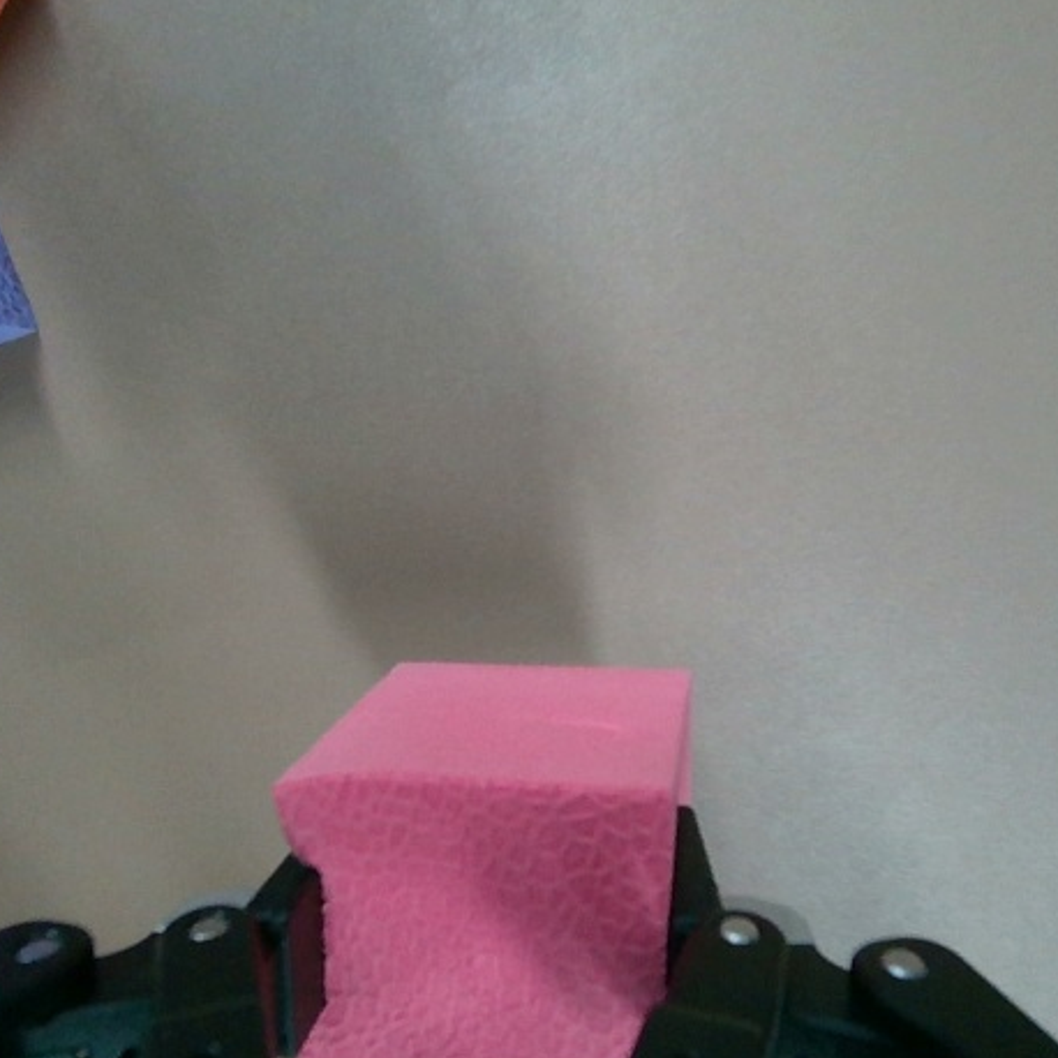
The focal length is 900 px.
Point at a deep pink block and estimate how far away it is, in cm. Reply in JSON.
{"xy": [481, 814], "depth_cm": 12.3}
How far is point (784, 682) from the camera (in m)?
0.255
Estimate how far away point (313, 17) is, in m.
0.238
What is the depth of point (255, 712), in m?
0.268
